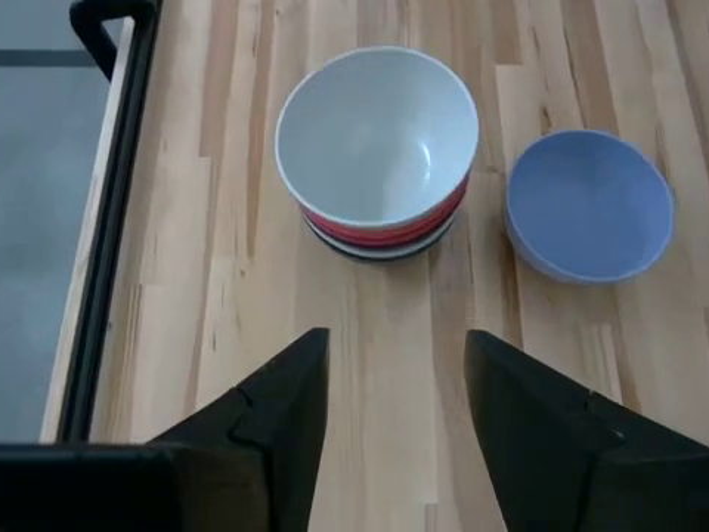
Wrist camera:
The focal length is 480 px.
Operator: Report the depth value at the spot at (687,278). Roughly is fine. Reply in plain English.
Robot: The range from the camera to the spot at (687,278) is 479 millimetres.
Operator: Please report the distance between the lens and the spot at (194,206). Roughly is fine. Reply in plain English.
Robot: From the lens, the spot at (194,206) is about 516 millimetres away.
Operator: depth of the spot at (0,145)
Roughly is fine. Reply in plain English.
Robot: In camera coordinates, the spot at (0,145) has a depth of 1597 millimetres.
